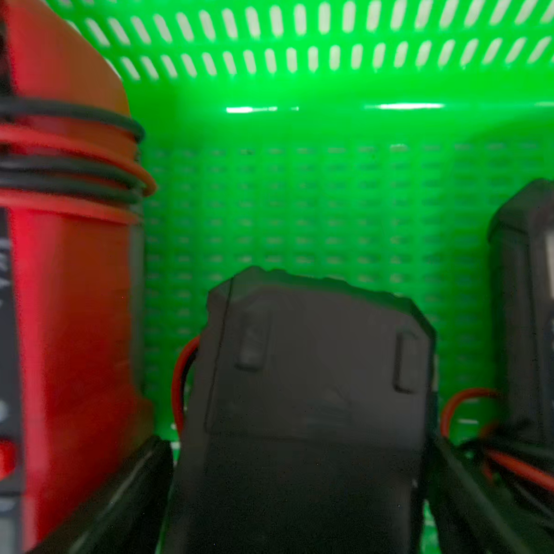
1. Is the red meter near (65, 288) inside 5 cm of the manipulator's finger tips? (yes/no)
no
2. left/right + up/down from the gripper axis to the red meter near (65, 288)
left 6.0 cm, then up 4.9 cm
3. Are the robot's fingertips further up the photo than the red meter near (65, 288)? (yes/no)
no
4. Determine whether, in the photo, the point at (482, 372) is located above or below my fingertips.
above
